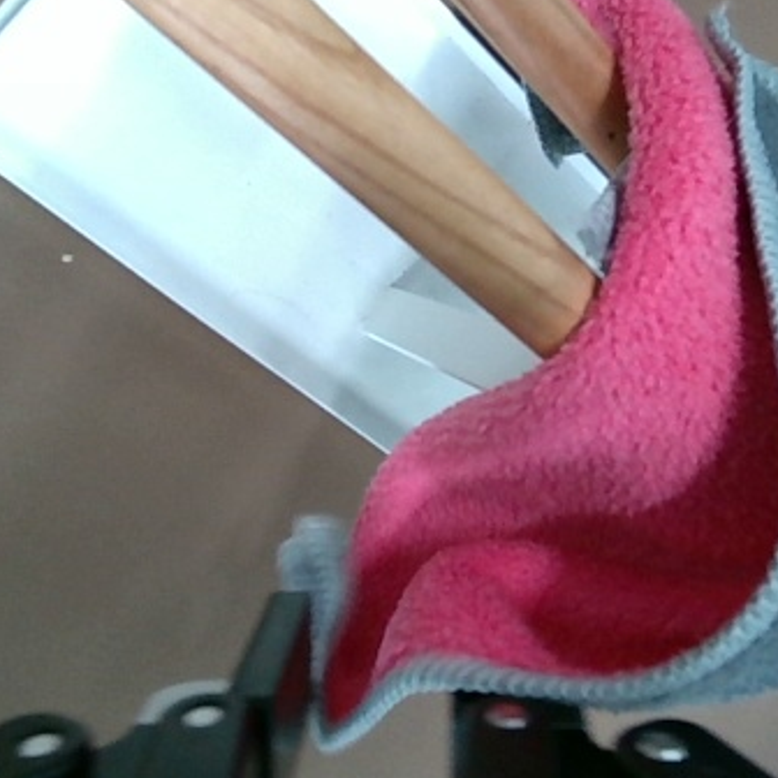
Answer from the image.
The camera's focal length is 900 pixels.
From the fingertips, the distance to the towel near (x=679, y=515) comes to 7.2 cm.
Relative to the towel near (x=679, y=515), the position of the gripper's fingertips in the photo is lower.
